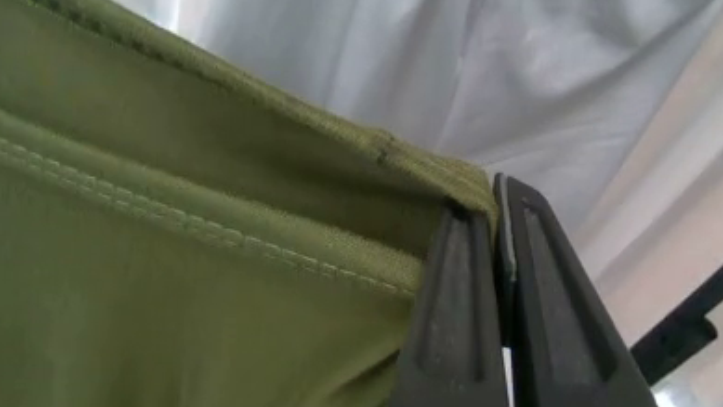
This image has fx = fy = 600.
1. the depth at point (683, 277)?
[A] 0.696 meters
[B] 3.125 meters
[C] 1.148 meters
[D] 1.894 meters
[C] 1.148 meters
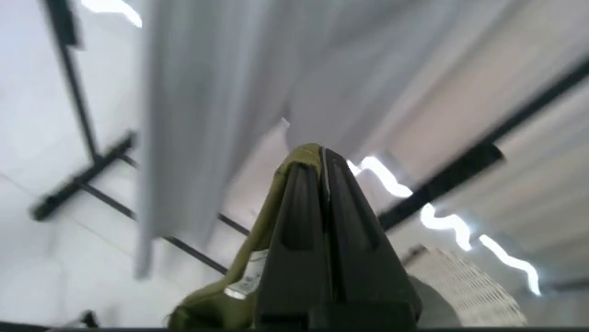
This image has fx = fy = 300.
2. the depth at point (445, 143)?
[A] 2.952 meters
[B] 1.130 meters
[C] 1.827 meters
[B] 1.130 meters
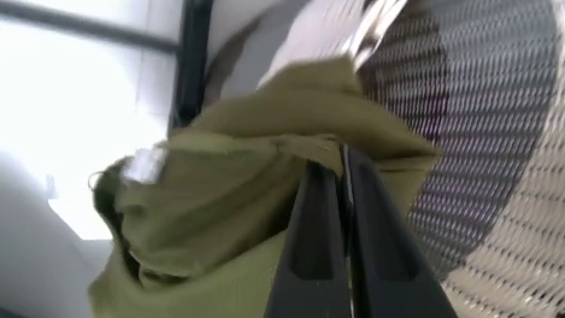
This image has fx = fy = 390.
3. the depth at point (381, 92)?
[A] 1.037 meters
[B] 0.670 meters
[B] 0.670 meters
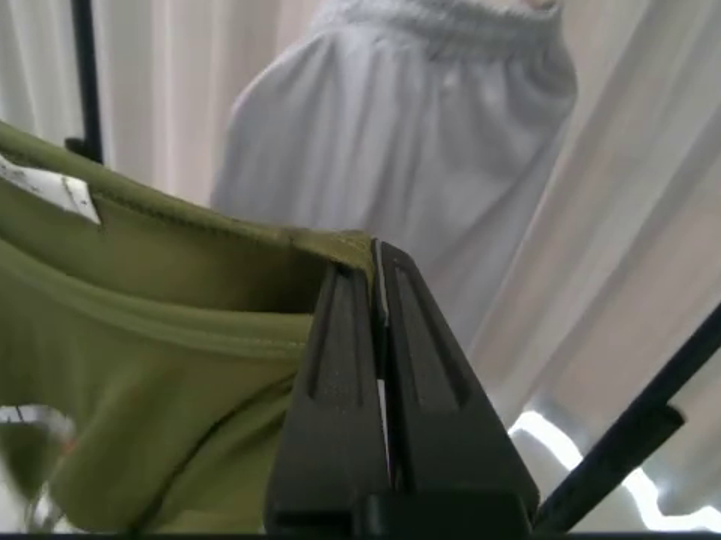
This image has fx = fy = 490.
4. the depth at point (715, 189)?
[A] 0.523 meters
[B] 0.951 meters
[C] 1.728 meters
[B] 0.951 meters
